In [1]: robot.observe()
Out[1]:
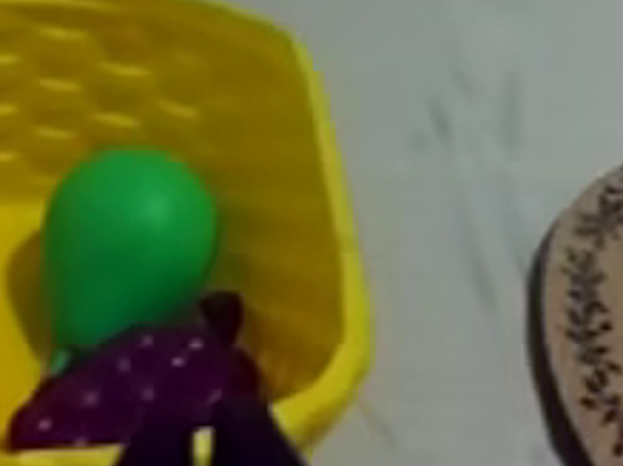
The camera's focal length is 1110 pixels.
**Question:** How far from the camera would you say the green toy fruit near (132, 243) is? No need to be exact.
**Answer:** Approximately 38 centimeters.

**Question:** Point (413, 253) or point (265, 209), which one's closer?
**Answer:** Point (265, 209).

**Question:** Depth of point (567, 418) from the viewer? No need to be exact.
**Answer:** Approximately 41 centimeters.

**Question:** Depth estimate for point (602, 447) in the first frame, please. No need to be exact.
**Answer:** Approximately 39 centimeters.

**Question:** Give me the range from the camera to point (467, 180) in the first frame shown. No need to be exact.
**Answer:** Approximately 52 centimeters.

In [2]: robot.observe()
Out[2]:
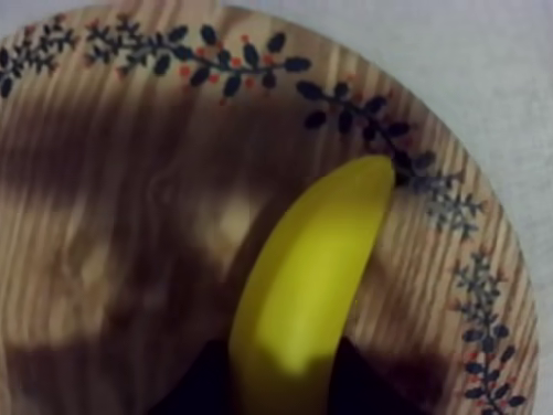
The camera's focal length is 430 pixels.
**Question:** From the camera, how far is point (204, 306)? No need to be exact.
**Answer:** Approximately 16 centimeters.

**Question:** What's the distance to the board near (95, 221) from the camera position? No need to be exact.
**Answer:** Approximately 16 centimeters.

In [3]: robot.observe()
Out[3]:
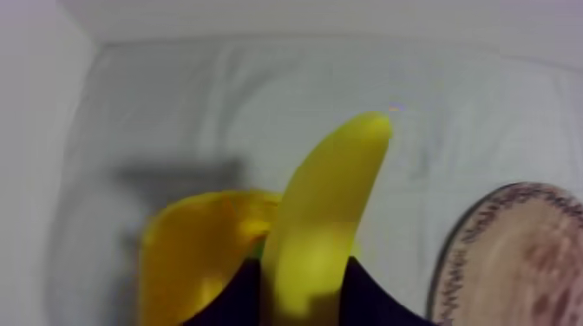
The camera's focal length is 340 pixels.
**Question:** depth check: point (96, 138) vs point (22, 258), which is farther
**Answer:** Point (96, 138).

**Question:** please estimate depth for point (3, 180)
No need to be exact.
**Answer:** Approximately 31 centimeters.

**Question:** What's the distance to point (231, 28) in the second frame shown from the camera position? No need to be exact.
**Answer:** Approximately 15 centimeters.

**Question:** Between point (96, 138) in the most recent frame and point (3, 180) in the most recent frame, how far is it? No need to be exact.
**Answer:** Approximately 16 centimeters.

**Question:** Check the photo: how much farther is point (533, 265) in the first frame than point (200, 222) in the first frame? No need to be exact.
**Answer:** Approximately 9 centimeters.

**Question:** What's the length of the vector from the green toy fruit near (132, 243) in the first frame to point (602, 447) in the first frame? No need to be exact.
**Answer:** Approximately 19 centimeters.

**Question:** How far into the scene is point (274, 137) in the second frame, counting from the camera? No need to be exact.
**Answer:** Approximately 15 centimeters.

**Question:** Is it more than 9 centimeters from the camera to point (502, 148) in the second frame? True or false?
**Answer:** True.

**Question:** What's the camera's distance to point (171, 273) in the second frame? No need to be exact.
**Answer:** Approximately 16 centimeters.

